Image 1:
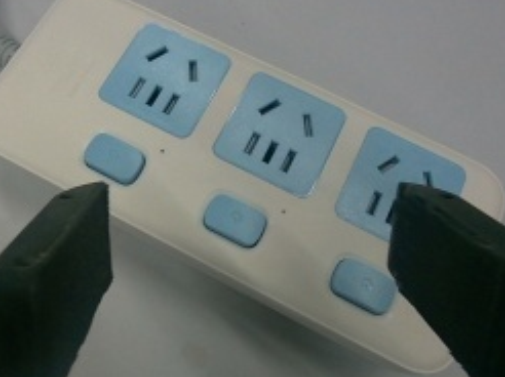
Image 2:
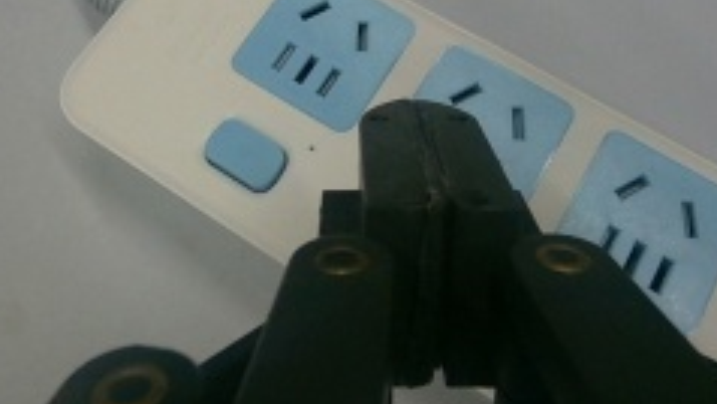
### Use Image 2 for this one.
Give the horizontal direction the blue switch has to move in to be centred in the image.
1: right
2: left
1

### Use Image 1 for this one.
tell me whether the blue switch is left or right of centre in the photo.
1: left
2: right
2

